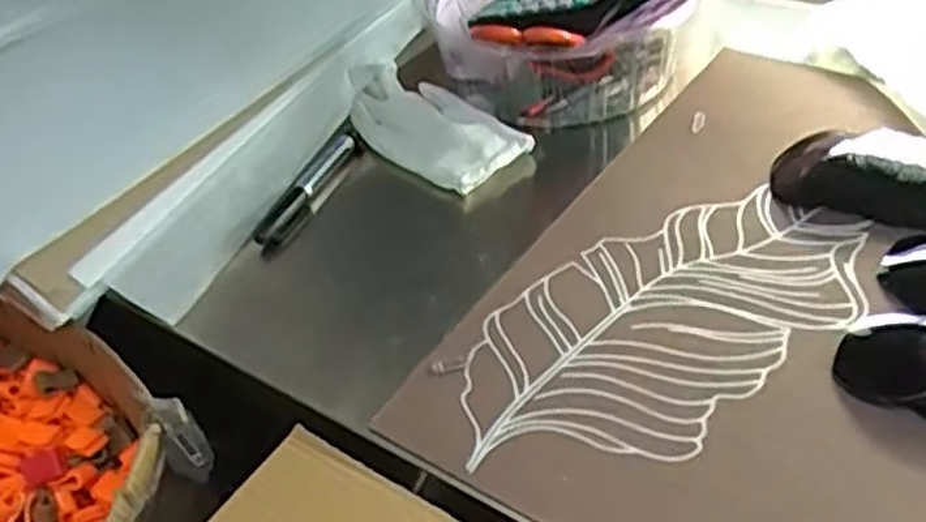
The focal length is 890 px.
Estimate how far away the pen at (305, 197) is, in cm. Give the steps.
Edges: (355, 137), (260, 245)
Physical size across the view ≈ 10.9 cm
Size in the image = √((355 − 260)² + (245 − 137)²) = 144 px
Depth = focal length × physical size ÷ size in the image = 890 × 10.9 ÷ 144 = 67.4 cm
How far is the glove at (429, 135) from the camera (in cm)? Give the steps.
Edges: (347, 73), (515, 160)
Physical size across the view ≈ 15.3 cm
Size in the image = √((515 − 347)² + (160 − 73)²) = 189 px
Depth = focal length × physical size ÷ size in the image = 890 × 15.3 ÷ 189 = 72.0 cm
